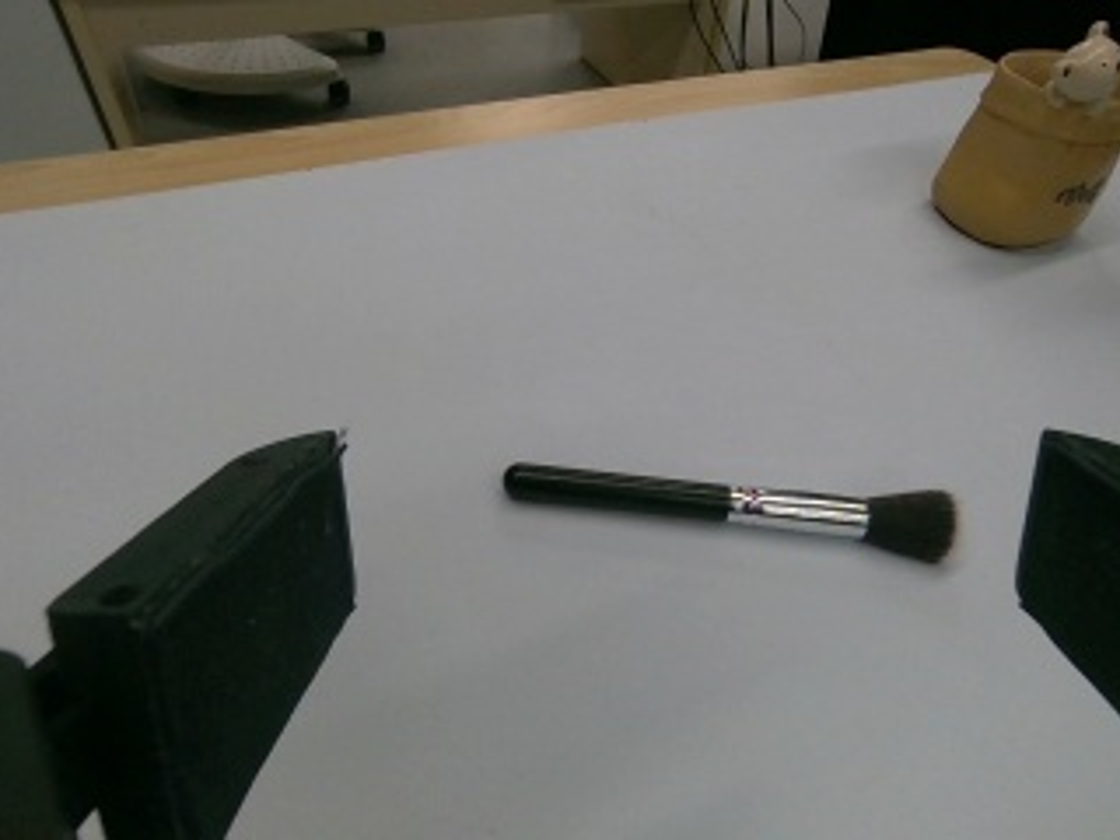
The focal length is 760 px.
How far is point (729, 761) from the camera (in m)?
0.197
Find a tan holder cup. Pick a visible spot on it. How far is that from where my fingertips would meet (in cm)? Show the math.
Where the fingertips would meet: pixel (675, 462), depth ~ 11.2 cm
Tan holder cup: pixel (1034, 148), depth ~ 36.2 cm
Forward = object depth - fingertip depth = 36.2 - 11.2 = 25.0 cm
Right of the fingertips ~ 19.7 cm
Down from the fingertips ~ -13.6 cm
Total distance = sqrt(forward**2 + right**2 + down**2) = sqrt(25.0**2 + 19.7**2 + (-13.6)**2) = 34.6 cm
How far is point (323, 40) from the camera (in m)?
1.965
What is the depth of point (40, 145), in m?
1.173
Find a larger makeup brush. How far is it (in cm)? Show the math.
Pixel: (901, 523)
Edge pixels: (514, 498), (954, 528)
Size in pixels = sqrt((954 - 514)**2 + (528 - 498)**2) = 441 px
Real size ~ 14.2 cm
Distance = focal length * real size / size in pixels = 760 * 14.2 / 441 = 24.5 cm
